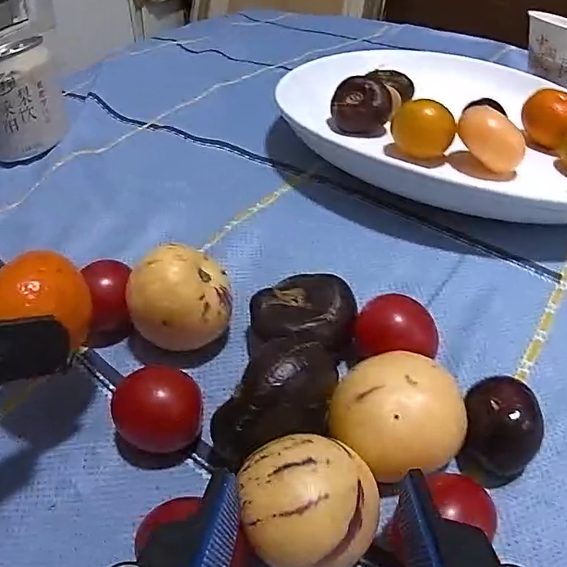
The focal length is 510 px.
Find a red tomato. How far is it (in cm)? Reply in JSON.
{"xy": [155, 402], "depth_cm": 14.9}
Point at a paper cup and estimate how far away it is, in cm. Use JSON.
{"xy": [560, 44], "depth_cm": 36.4}
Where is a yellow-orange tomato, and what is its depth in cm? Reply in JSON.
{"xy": [424, 125], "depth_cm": 26.1}
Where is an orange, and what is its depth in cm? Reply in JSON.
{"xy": [38, 284], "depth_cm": 13.7}
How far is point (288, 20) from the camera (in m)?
0.597
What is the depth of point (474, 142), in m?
0.264
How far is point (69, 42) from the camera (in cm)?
110.3
